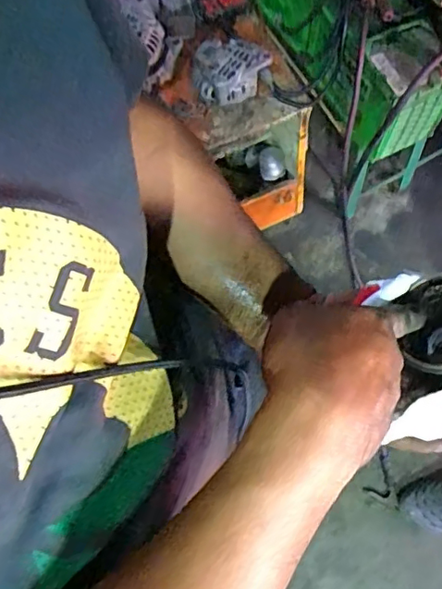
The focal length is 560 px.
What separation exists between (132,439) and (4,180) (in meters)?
0.149

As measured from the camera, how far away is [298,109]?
1153mm

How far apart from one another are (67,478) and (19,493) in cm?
2.3

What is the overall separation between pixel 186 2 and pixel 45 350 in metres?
1.196

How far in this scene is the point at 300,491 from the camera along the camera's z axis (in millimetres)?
269

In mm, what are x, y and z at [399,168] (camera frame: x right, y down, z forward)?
(526, -371, 1542)

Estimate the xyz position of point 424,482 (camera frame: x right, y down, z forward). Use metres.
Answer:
(0.509, 0.461, 1.318)

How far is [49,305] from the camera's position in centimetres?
24.8

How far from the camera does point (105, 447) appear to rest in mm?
296

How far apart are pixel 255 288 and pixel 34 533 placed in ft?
0.728

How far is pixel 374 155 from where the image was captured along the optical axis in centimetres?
112.0

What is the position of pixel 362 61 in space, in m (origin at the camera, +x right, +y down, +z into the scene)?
(0.287, -0.470, 1.066)

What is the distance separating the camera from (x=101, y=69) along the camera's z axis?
0.852 ft

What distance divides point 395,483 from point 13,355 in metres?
1.288

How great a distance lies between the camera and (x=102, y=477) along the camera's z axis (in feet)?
0.970

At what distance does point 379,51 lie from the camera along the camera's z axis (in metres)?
1.023

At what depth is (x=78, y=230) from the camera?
249 millimetres
